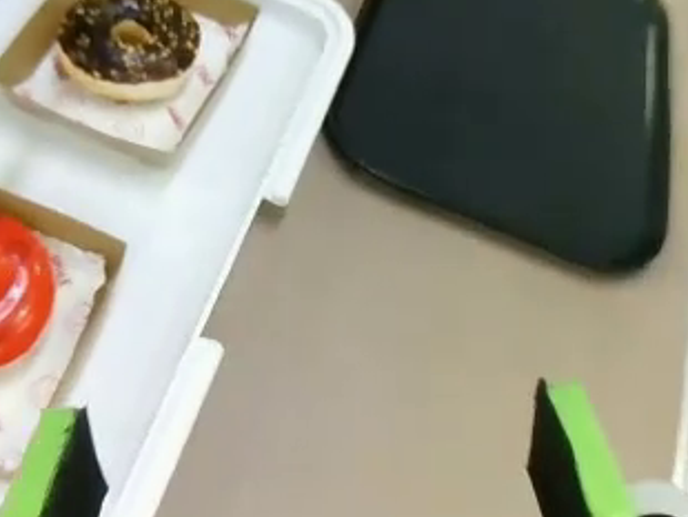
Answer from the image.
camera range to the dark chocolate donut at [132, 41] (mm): 496
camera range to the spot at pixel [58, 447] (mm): 126
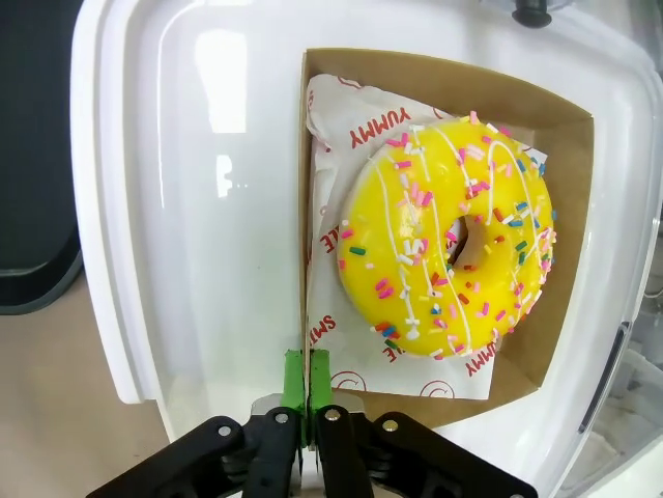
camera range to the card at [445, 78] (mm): 119
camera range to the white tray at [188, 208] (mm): 142
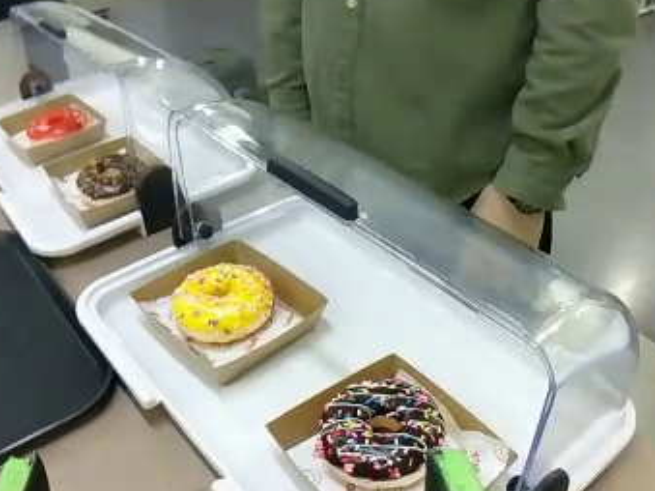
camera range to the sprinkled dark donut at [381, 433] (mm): 499
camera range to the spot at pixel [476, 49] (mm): 655
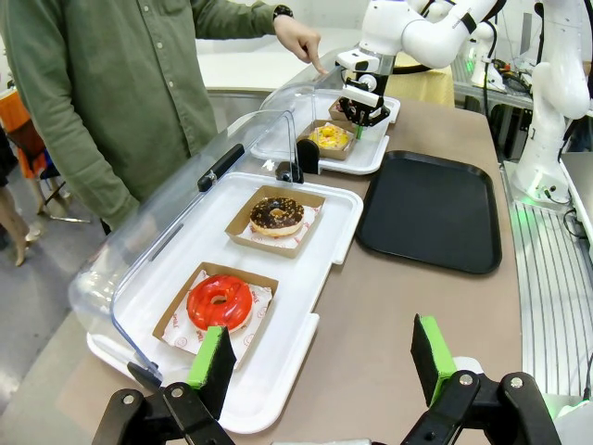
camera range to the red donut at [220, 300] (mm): 449
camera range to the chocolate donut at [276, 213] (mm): 578
